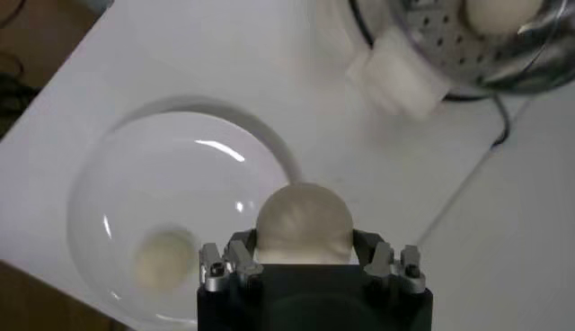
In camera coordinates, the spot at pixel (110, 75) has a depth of 39 centimeters.
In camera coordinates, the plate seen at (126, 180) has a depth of 40 centimeters.
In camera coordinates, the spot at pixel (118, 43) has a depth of 38 centimeters.
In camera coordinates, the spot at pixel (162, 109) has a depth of 41 centimeters.
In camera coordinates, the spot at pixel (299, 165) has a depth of 47 centimeters.
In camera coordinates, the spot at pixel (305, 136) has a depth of 46 centimeters.
